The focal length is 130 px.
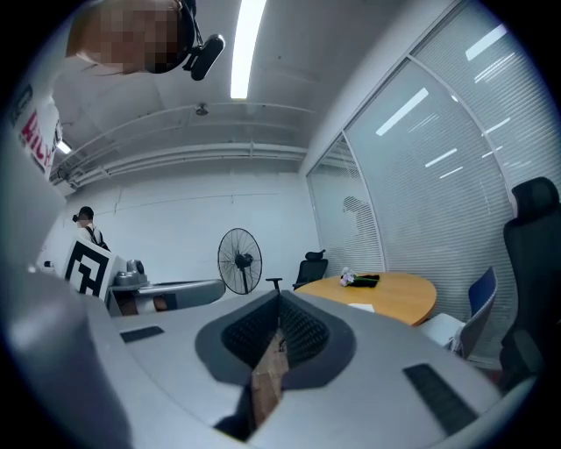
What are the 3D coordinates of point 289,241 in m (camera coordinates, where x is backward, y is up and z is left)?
(-2.237, -0.312, -0.114)

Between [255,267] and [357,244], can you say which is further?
[255,267]

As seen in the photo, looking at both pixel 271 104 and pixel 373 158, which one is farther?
pixel 271 104

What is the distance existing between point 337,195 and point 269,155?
1374mm

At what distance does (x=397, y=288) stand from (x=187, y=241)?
2.597 m

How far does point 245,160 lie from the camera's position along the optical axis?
247.1 cm

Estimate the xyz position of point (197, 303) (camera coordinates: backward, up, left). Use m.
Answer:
(-0.123, -0.093, 0.099)

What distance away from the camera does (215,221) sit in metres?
2.045

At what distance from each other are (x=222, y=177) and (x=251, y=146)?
0.821 metres

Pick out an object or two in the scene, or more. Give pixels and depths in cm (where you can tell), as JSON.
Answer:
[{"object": "notebook", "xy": [359, 306]}, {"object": "distant table", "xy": [399, 288], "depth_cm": 61.7}]

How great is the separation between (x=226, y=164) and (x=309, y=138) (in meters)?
1.663

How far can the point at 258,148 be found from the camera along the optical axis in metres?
1.988

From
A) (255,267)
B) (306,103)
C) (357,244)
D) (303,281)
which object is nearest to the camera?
(357,244)

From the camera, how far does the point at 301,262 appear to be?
6.734 ft

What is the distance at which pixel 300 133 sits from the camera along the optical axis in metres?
2.421

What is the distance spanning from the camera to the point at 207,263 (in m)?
1.858

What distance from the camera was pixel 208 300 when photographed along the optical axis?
0.441 ft

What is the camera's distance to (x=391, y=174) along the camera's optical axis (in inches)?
37.14
